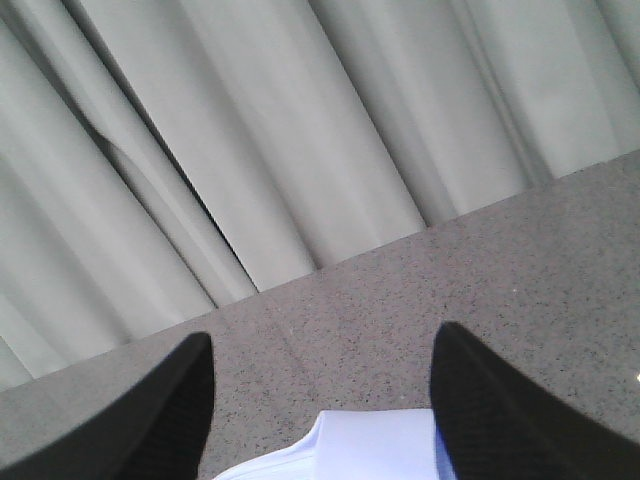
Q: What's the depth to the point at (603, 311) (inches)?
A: The distance between the lens and the point at (603, 311) is 15.3 in.
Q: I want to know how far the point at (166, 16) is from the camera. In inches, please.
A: The image puts the point at (166, 16) at a depth of 23.9 in.
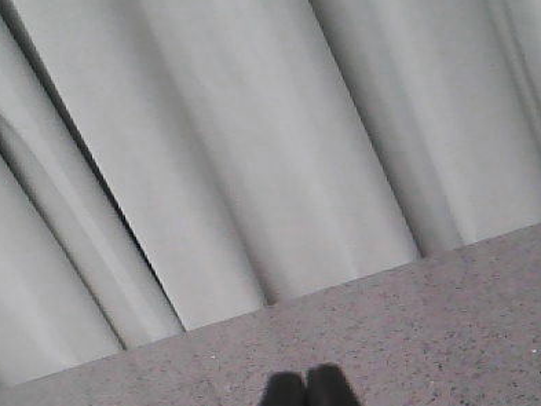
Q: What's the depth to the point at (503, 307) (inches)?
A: The distance between the lens and the point at (503, 307) is 20.5 in.
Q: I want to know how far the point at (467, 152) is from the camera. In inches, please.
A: The image puts the point at (467, 152) at a depth of 24.6 in.
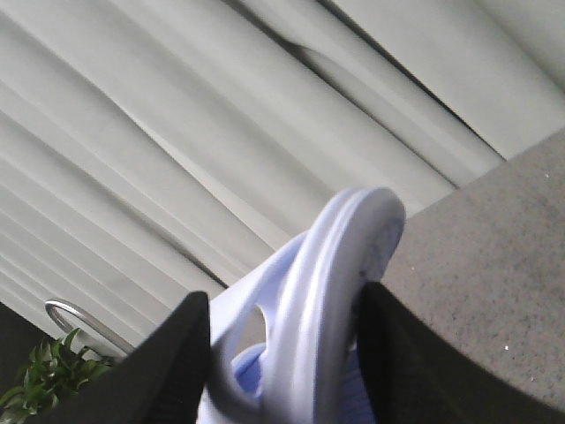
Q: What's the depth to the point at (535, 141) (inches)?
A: The distance between the lens and the point at (535, 141) is 20.4 in.
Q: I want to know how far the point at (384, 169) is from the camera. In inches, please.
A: The image puts the point at (384, 169) at a depth of 24.8 in.
